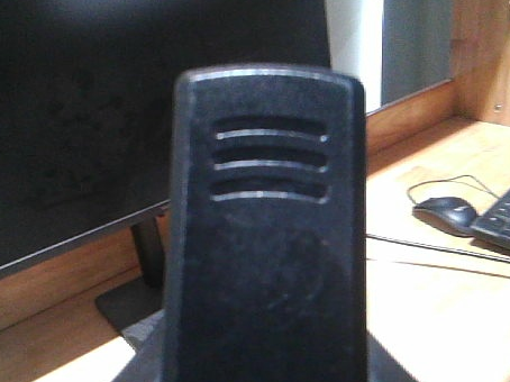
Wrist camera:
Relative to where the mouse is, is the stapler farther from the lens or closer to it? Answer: closer
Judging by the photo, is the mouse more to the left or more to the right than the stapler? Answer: right
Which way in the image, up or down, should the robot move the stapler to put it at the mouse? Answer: up
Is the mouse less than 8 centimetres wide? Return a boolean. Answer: True
